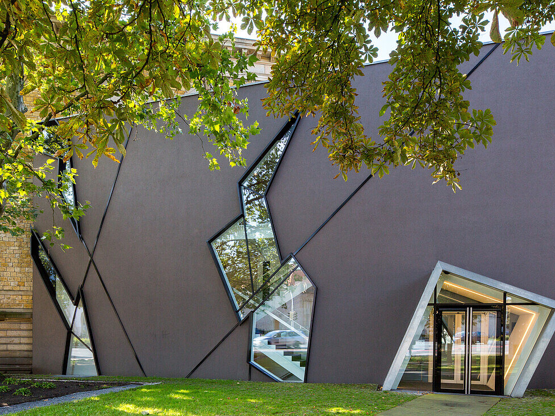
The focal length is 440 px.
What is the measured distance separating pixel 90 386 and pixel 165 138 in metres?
7.05

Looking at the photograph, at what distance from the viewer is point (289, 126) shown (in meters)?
12.2

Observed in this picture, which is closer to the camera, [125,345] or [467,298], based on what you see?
[467,298]

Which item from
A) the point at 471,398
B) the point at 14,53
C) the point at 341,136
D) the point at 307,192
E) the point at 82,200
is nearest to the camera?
the point at 14,53

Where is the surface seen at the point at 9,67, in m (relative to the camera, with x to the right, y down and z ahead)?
(-2.24, -1.17, 3.66)

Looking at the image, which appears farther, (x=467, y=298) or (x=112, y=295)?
(x=112, y=295)

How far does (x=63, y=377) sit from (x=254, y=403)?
765cm

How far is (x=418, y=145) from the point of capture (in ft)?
19.7

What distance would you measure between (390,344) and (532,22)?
25.2 feet

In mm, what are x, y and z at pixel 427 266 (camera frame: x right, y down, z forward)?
(3613, 1410, 10691)

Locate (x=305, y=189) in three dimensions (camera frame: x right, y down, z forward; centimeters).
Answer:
(76, -49, 1182)

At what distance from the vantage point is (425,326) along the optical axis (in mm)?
9842

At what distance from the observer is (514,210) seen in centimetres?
1044

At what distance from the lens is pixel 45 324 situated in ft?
45.8

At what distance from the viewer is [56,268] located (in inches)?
553

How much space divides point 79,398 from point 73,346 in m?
5.76

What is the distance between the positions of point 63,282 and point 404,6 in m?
12.8

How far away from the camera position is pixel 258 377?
37.9 feet

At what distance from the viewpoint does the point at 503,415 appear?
719 centimetres

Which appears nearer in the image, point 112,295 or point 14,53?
point 14,53

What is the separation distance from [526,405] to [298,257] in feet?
19.0

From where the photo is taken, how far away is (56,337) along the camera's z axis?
13.8 m

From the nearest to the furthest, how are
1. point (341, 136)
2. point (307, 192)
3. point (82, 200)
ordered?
1. point (341, 136)
2. point (307, 192)
3. point (82, 200)
